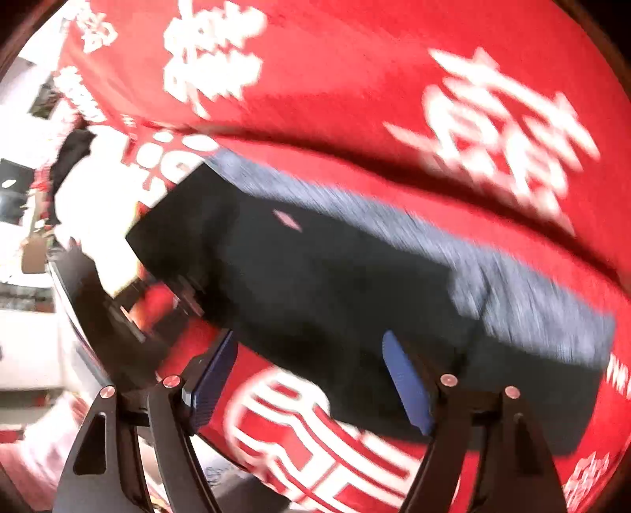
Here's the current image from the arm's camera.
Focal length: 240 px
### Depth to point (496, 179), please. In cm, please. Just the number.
15.2

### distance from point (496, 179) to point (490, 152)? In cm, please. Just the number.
2.8

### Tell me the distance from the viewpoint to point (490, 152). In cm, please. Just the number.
13.6

